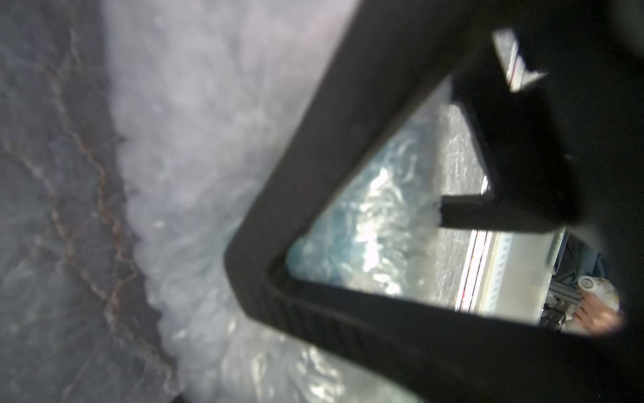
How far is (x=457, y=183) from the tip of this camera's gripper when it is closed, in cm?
15.5

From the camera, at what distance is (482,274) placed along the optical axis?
0.861 feet

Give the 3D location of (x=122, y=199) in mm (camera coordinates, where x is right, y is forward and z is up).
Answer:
(-64, 71, 0)

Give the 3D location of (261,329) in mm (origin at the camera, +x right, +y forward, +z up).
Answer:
(-23, 83, -45)

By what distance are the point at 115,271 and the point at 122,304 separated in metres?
0.011

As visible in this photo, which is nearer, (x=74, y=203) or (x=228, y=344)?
(x=74, y=203)

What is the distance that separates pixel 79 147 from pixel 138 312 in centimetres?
5.3

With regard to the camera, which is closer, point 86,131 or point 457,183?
point 86,131

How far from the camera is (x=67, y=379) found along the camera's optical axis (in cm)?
6.6

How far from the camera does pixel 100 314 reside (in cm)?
7.1

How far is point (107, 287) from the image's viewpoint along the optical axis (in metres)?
0.072

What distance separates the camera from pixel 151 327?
0.081 metres

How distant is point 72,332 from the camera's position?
0.213 feet

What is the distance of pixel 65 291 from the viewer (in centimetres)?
6.2

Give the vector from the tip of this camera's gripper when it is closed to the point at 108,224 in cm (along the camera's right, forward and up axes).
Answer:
(-6.6, -2.6, 4.3)

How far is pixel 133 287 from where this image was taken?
7.7 cm

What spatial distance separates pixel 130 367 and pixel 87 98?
0.265 ft

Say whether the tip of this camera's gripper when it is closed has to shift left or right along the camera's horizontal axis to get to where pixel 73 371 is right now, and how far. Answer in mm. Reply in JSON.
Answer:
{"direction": "left", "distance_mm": 74}

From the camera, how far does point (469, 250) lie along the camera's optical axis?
0.226 metres

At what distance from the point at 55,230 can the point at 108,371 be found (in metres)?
0.047

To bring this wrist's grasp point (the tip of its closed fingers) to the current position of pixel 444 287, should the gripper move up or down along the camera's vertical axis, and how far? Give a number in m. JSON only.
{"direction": "down", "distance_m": 0.026}

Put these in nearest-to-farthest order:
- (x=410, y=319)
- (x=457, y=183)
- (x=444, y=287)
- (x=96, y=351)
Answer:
(x=410, y=319), (x=96, y=351), (x=457, y=183), (x=444, y=287)

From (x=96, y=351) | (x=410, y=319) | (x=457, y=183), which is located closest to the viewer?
(x=410, y=319)

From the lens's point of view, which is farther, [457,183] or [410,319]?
[457,183]

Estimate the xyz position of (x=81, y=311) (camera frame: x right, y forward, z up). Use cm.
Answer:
(-7.1, 6.6, -3.1)
